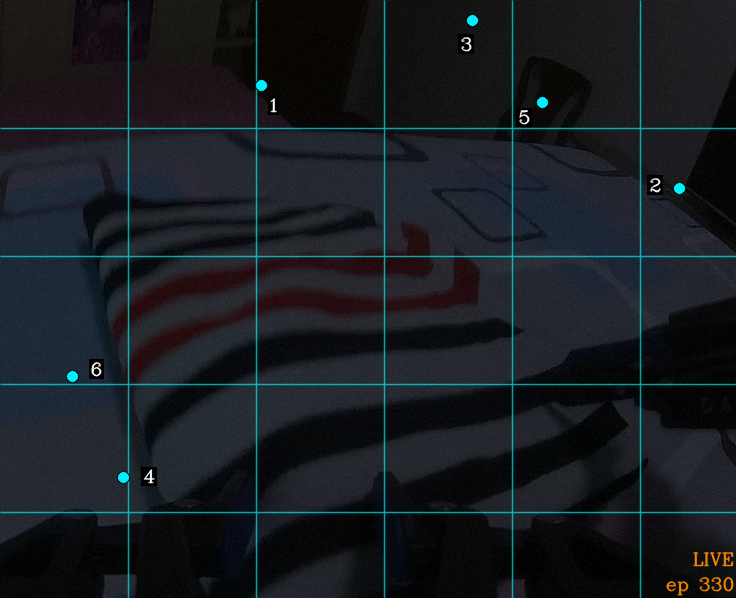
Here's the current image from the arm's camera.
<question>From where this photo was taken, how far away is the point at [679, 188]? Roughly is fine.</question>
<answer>about 1.6 m</answer>
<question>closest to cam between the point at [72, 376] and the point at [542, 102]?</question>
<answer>the point at [72, 376]</answer>
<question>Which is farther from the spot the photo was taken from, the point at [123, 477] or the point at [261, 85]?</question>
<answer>the point at [261, 85]</answer>
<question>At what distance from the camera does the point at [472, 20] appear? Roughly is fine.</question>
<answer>about 2.1 m</answer>
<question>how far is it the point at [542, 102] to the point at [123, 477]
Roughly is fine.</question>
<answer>about 2.2 m</answer>
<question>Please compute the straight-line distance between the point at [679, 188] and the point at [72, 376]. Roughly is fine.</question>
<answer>about 1.9 m</answer>
